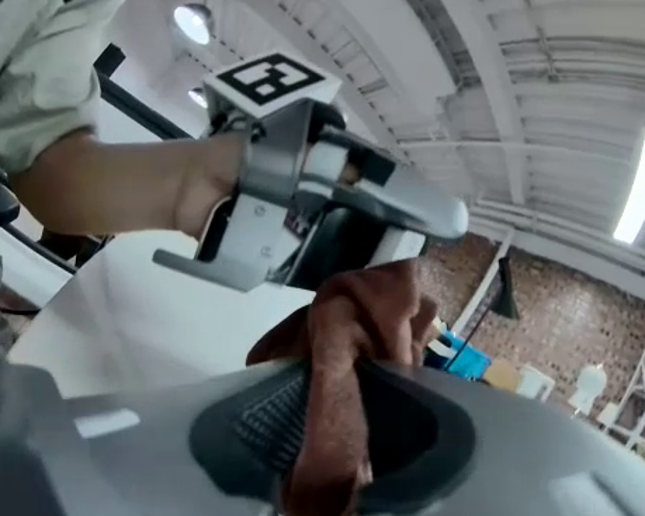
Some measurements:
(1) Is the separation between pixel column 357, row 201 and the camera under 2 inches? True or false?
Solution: false
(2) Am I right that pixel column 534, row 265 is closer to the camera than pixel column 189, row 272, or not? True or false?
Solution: false
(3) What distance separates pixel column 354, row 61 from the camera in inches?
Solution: ~78.8 inches
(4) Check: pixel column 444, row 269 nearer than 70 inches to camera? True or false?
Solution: false
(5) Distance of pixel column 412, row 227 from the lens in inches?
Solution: ~4.6 inches
